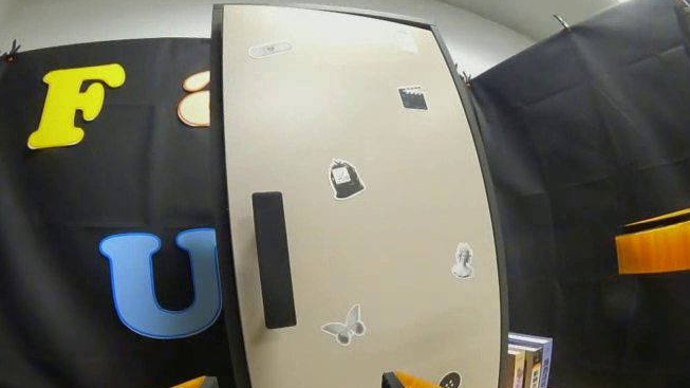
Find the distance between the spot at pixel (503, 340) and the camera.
Roughly 442 millimeters
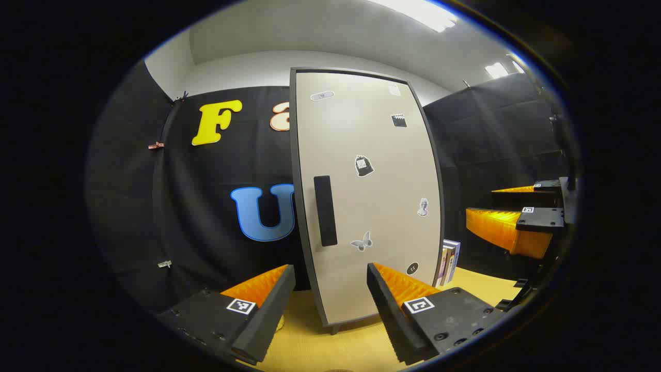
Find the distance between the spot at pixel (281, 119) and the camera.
Roughly 871 millimeters
